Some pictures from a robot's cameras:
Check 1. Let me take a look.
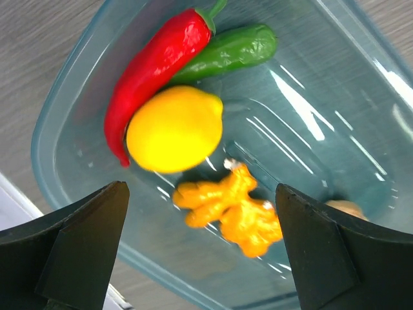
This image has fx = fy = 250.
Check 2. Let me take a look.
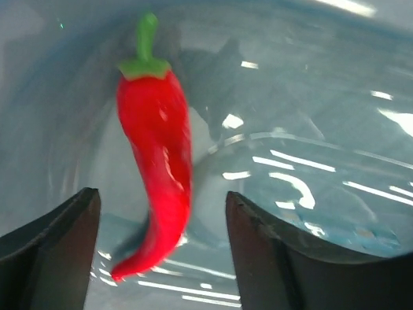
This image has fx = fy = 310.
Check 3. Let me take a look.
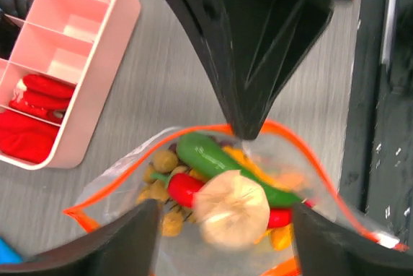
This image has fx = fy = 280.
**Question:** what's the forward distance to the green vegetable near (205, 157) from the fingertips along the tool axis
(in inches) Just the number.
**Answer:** 2.3

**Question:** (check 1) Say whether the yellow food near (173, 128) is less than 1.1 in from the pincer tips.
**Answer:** no

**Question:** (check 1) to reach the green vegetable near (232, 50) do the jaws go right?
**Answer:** yes

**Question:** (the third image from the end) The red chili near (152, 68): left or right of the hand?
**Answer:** left

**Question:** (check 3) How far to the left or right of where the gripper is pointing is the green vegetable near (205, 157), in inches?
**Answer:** left: 0.6

